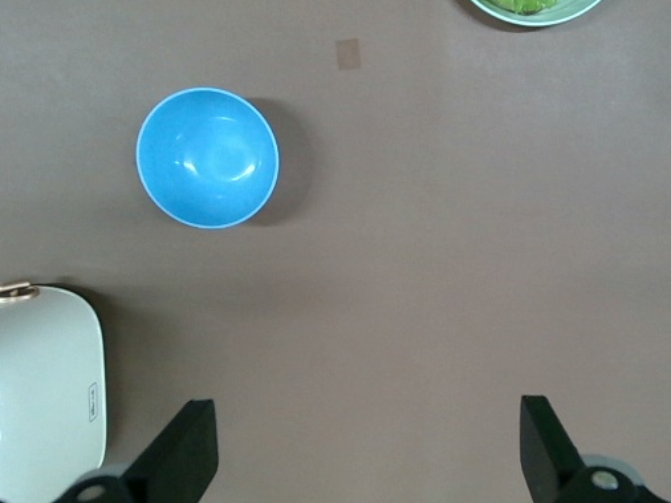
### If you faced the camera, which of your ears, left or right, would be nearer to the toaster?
right

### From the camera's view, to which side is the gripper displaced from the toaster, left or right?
right

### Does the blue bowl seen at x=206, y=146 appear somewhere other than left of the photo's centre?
no

